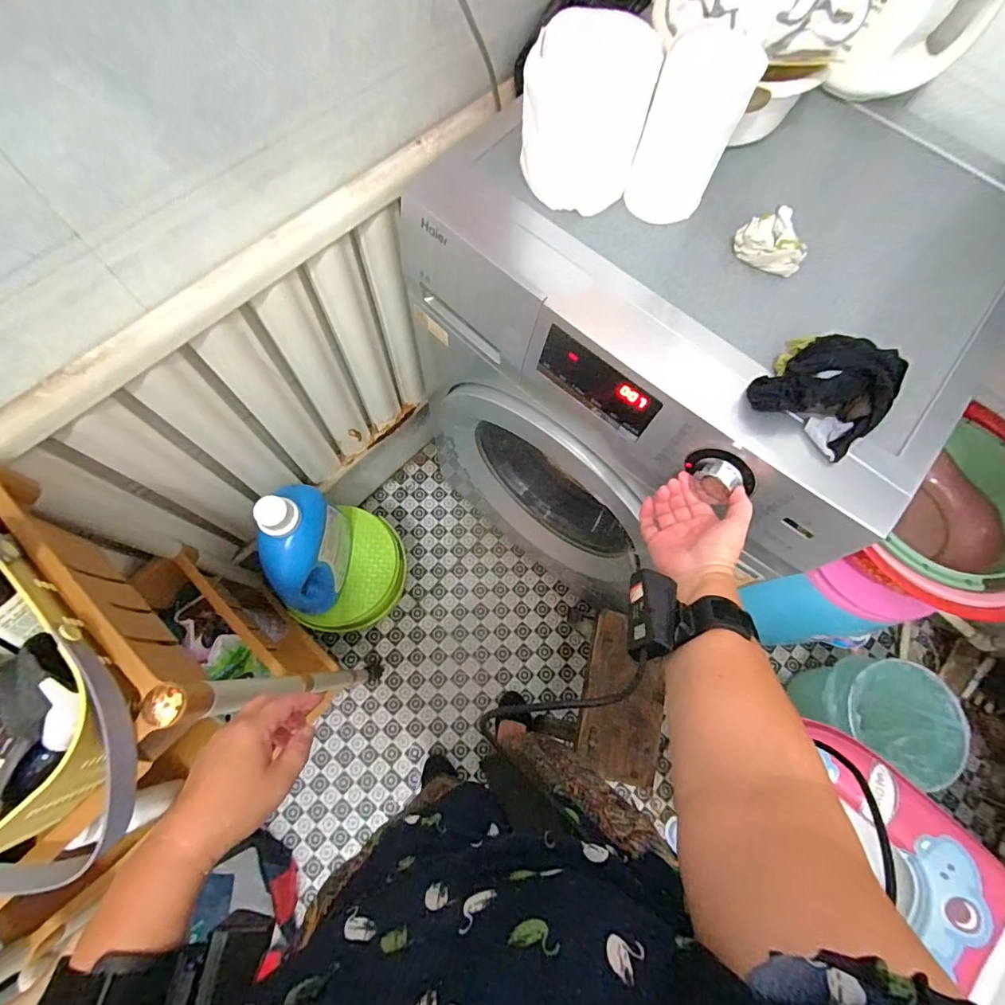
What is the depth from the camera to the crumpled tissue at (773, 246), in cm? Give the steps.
Opposite edges: (734, 255), (796, 231)
Real size across the view ≈ 6.9 cm
Size in the image = √((796 - 734)² + (255 - 231)²) = 66 px
Focal length ≈ 480 px
Depth = focal length · real size / size in the image = 480 · 6.9 / 66 = 50.2 cm
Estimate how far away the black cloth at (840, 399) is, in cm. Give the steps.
Opposite edges: (783, 355), (881, 421)
Real size across the view ≈ 10.9 cm
Size in the image = √((881 - 783)² + (421 - 355)²) = 118 px
Depth = focal length · real size / size in the image = 480 · 10.9 / 118 = 44.3 cm
